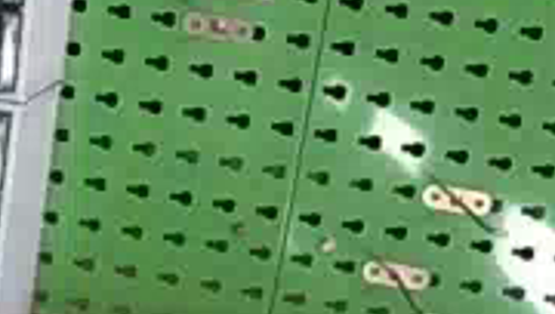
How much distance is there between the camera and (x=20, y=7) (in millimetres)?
557

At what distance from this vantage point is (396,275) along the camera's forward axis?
0.809 meters

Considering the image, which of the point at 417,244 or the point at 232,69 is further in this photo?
the point at 417,244

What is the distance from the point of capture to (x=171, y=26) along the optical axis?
2.394 ft

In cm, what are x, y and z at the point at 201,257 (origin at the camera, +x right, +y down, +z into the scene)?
(-9.0, 11.5, 78.9)

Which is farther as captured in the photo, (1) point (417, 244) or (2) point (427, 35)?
(1) point (417, 244)

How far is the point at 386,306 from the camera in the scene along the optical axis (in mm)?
819

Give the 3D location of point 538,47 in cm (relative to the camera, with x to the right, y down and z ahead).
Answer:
(28.2, -12.2, 75.4)

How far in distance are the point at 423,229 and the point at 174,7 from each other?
1.247 feet

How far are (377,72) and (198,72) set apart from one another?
199 mm

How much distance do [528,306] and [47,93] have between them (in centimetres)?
59.9

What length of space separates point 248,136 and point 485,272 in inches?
12.51

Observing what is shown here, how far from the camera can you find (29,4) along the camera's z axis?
0.557 metres

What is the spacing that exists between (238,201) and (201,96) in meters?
0.129

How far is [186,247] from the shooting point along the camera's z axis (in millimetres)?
785

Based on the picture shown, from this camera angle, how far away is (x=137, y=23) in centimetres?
71.5

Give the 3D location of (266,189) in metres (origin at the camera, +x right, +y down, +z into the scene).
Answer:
(-0.015, 0.035, 0.774)

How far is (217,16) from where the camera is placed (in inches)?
28.33

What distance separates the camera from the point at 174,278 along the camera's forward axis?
80.5 centimetres

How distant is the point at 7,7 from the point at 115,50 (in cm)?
19.2

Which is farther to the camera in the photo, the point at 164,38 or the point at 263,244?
the point at 263,244
